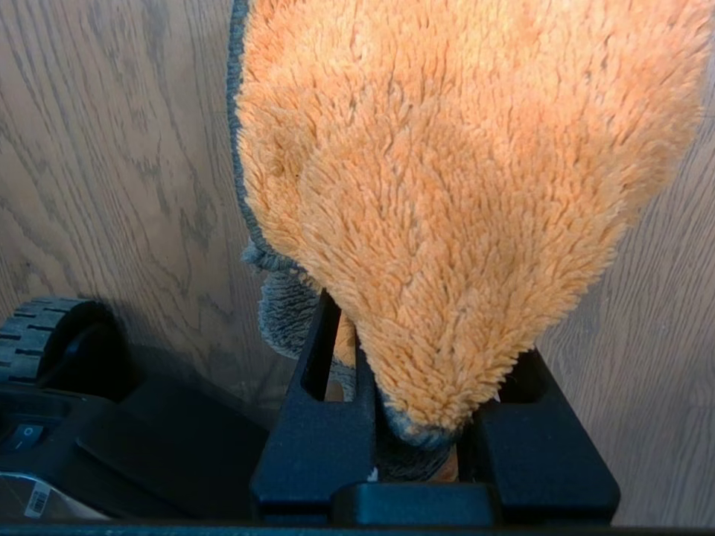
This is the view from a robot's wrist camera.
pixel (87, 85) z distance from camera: 43.4cm
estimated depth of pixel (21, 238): 50.6cm
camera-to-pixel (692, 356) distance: 47.1cm
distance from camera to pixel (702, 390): 48.9cm
